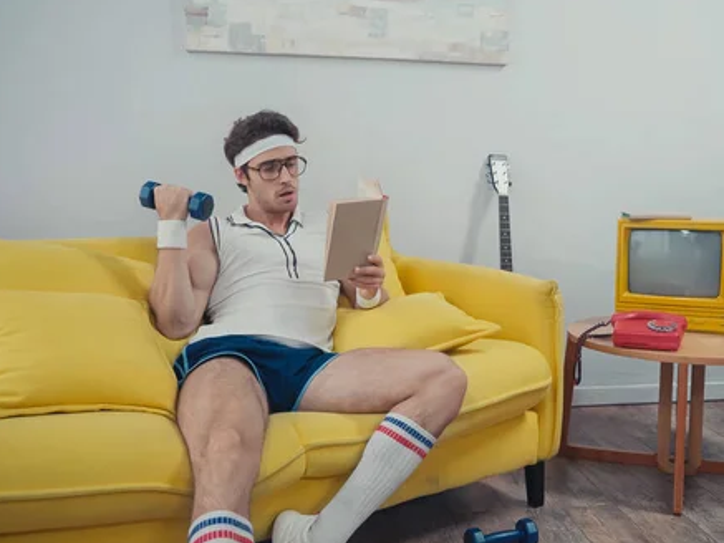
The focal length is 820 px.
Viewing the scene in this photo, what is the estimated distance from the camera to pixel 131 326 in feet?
5.61

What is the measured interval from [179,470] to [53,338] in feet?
1.24

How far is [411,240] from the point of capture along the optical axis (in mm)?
2813

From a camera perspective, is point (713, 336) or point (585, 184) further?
point (585, 184)

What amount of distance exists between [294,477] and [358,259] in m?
0.61

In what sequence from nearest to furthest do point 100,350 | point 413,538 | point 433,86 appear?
point 100,350 → point 413,538 → point 433,86

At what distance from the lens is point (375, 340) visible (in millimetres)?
2004

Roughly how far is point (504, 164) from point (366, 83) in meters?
0.53

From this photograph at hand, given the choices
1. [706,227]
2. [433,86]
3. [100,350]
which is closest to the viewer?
[100,350]

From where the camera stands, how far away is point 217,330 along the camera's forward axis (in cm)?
188

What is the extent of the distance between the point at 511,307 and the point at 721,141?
1406 millimetres

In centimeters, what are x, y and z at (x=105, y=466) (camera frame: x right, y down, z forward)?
(-42, 32, 138)

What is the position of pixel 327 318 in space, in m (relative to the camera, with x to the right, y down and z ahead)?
(-0.08, 0.12, 2.02)

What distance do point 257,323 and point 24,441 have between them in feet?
2.05

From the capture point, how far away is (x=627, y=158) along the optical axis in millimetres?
2948

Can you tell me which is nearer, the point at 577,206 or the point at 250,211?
the point at 250,211

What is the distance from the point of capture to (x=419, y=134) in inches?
109

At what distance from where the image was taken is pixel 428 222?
2.81m

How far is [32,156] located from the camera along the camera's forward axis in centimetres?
244

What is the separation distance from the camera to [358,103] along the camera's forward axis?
2.69m

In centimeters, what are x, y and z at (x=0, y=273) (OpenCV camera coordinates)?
(-77, 1, 180)

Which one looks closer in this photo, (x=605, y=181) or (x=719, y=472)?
(x=719, y=472)

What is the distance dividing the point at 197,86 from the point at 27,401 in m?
1.30
